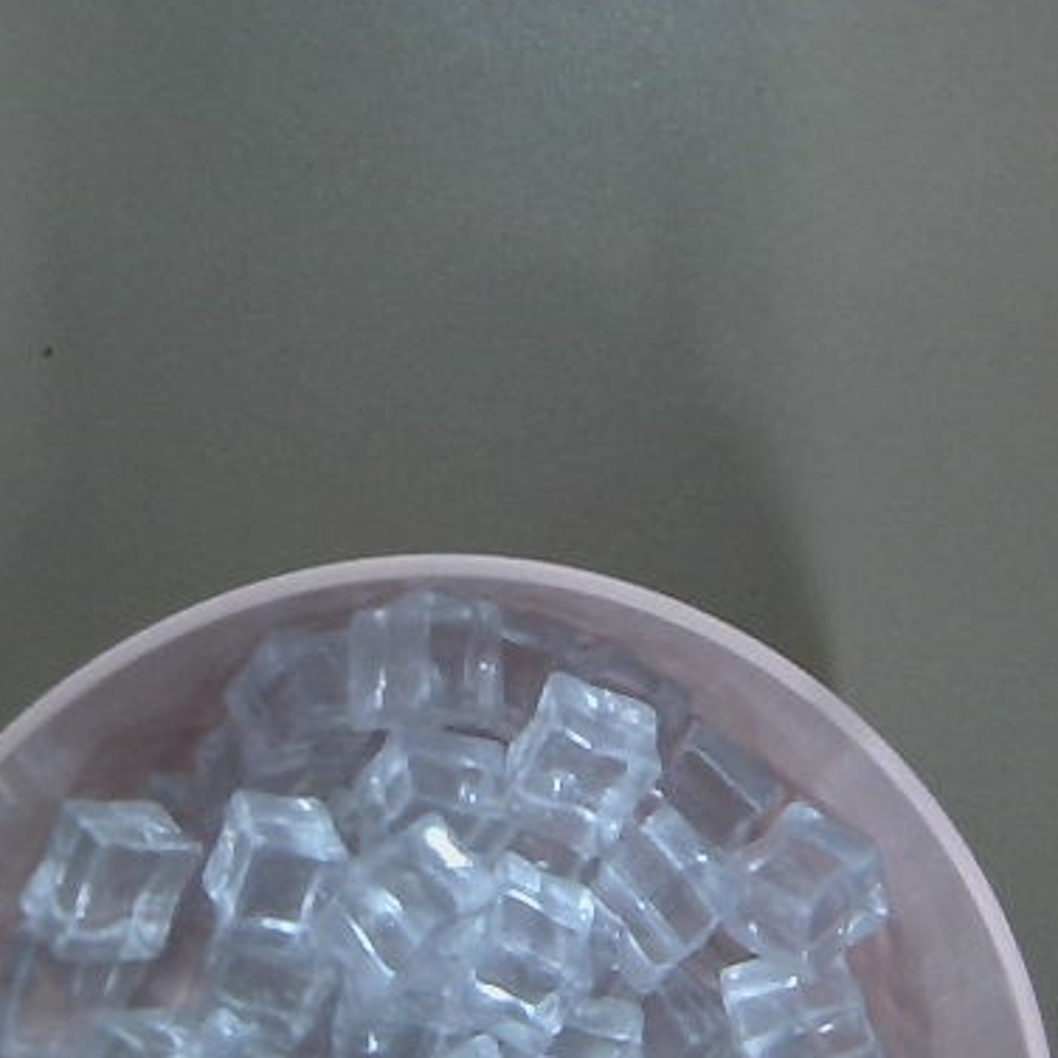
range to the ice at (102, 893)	25 cm
